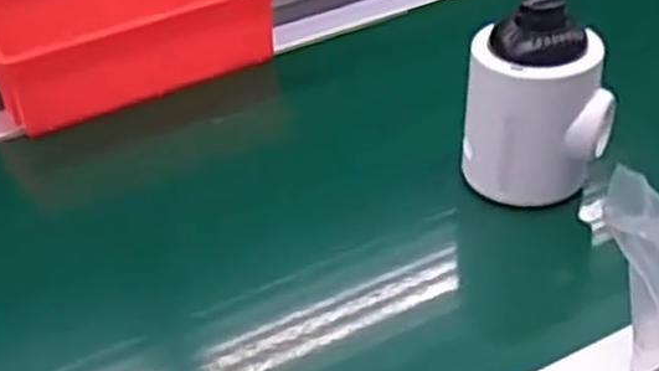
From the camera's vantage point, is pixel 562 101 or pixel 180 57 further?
pixel 180 57

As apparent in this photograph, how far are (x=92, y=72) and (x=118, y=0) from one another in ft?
0.492

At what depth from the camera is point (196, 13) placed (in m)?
0.703

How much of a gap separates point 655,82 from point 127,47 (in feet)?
4.582

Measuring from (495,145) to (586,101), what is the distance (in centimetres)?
5.8

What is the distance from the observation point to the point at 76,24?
77.6 centimetres

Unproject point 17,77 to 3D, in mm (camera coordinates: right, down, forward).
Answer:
(-235, -82, 636)

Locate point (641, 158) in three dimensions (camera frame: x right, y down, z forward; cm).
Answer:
(63.1, -5.5, 181.8)

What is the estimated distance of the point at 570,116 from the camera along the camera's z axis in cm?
52.5

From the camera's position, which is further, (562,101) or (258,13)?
(258,13)

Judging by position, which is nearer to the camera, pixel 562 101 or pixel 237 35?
pixel 562 101

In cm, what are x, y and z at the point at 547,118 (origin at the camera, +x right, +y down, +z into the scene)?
(12.8, -3.9, 52.4)

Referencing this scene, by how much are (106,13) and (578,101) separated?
46.0 centimetres

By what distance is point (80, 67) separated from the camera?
2.188 feet

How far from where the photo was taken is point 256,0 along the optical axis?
28.09 inches

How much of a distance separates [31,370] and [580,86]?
896 millimetres

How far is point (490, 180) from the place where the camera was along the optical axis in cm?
56.0

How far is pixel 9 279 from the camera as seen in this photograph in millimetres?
1121

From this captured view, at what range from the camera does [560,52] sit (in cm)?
52.0

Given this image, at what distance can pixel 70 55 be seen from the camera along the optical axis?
66.0 cm

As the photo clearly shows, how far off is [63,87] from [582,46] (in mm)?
382
